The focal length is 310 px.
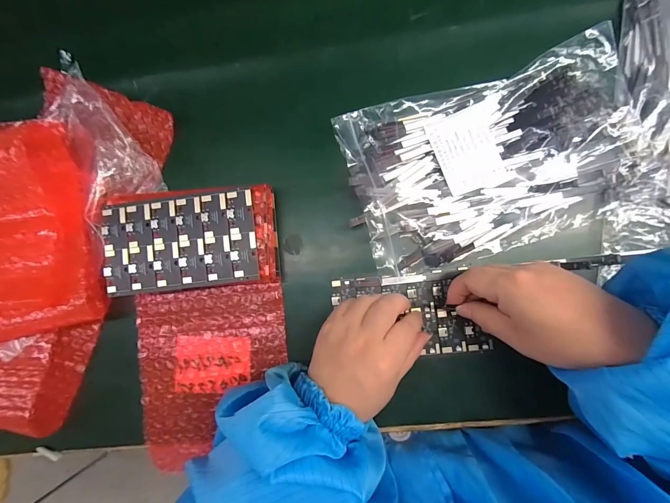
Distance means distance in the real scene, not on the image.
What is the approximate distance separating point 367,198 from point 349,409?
0.16 metres

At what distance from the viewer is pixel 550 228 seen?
0.869ft

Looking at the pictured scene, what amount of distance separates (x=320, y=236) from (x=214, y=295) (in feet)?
0.37

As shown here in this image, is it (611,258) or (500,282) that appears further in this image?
(611,258)

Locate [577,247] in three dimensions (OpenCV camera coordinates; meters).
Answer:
(0.211, -0.004, 0.273)

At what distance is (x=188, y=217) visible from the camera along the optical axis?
269 mm

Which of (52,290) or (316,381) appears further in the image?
(52,290)

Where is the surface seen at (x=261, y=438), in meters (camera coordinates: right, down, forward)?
(-0.046, 0.116, 0.195)

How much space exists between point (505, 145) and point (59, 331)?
1.466ft

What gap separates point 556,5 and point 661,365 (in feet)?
1.00

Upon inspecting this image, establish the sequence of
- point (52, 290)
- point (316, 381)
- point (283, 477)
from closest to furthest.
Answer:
1. point (283, 477)
2. point (316, 381)
3. point (52, 290)

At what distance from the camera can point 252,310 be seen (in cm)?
29.1

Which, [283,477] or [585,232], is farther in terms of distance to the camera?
[585,232]

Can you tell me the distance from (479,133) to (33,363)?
45.8cm

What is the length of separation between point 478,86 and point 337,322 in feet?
0.78

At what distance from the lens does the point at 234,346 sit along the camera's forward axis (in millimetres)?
286

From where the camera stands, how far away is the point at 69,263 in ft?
0.91

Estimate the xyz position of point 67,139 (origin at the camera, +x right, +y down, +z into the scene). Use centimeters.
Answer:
(-25.5, -10.7, 29.9)

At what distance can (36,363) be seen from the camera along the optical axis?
29.1cm

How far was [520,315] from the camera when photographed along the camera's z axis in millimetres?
203

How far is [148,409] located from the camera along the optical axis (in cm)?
29.2

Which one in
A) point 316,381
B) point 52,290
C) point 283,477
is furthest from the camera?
point 52,290

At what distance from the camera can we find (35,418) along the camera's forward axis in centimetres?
28.0
